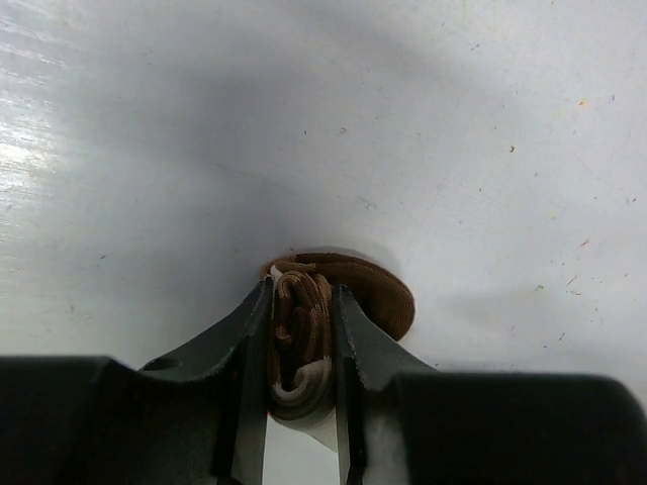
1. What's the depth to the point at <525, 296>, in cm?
23.7 centimeters
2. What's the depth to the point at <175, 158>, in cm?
12.2 centimeters
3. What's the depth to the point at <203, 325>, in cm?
15.3 centimeters
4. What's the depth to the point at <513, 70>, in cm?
16.0 centimeters
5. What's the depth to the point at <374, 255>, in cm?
17.3 centimeters
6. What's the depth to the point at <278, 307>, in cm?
13.3 centimeters
